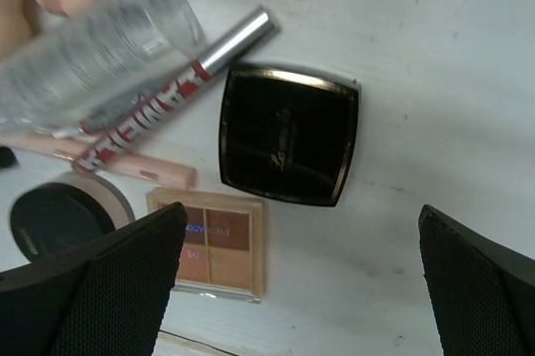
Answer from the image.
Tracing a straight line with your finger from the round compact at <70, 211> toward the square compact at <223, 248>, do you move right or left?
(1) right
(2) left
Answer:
(1) right
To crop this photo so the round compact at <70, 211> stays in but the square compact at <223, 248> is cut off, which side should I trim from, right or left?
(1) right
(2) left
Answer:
(1) right
